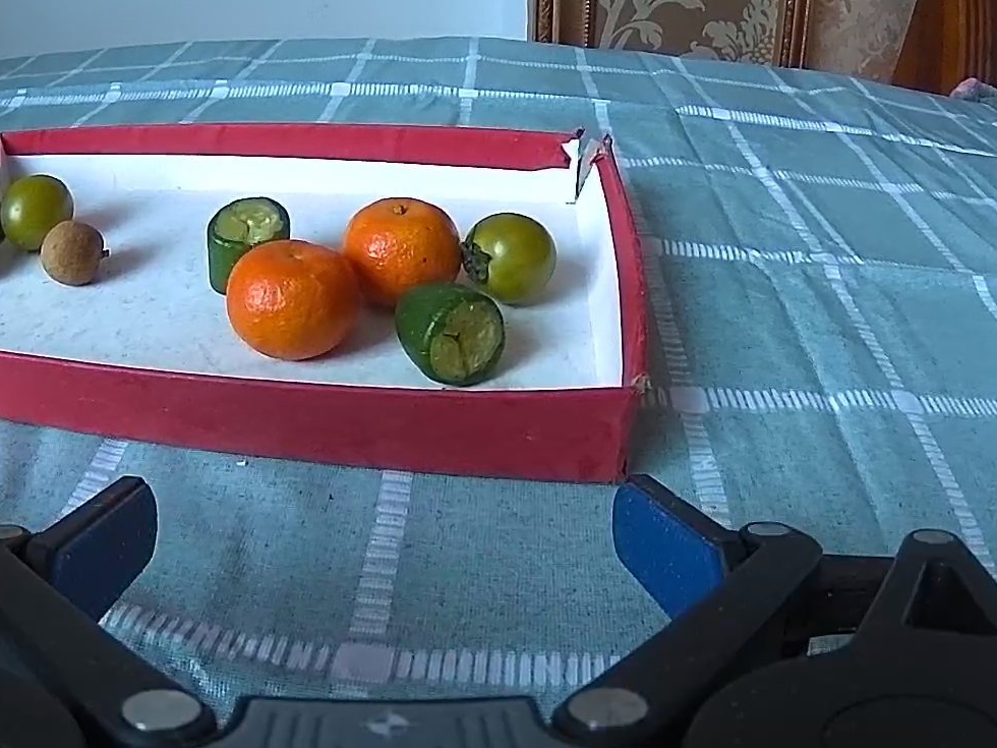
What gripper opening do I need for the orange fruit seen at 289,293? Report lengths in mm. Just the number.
44
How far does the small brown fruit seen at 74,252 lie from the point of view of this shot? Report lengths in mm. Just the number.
283
